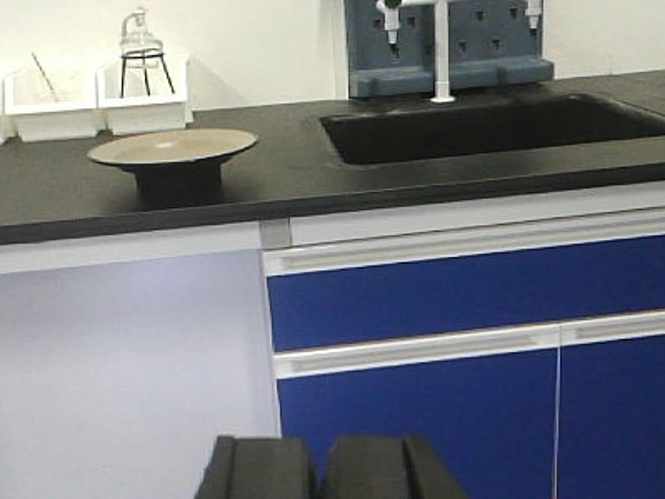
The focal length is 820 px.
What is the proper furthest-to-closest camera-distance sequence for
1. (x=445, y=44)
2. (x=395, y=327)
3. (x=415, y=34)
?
(x=415, y=34)
(x=445, y=44)
(x=395, y=327)

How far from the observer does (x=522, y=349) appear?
111.6 centimetres

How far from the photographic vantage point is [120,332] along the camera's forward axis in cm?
142.7

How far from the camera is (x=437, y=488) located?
3.92 inches

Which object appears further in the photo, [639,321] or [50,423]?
[50,423]

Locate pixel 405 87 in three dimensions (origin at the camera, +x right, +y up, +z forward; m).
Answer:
(0.141, 0.310, 1.608)

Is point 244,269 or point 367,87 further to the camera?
point 367,87

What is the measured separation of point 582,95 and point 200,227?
2.815 feet

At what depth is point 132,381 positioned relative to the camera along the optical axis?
145.5cm

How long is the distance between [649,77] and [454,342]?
2.855 feet

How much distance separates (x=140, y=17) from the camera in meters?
1.510

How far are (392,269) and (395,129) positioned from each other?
0.523 m

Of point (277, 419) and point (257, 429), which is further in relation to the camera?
point (257, 429)

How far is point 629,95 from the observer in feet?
4.946

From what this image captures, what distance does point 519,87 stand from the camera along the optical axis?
1.642 m

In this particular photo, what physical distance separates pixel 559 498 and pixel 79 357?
821 millimetres

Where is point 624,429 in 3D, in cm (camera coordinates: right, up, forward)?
(41.1, -25.5, 117.2)

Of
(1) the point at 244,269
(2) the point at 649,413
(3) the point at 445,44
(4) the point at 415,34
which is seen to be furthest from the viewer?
(4) the point at 415,34

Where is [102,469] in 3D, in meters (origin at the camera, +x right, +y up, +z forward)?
(-0.420, -0.403, 1.500)

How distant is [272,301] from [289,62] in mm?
763

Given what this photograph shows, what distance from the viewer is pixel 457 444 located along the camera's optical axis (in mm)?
1148

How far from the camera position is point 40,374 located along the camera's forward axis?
1431mm

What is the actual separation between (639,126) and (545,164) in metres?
0.364
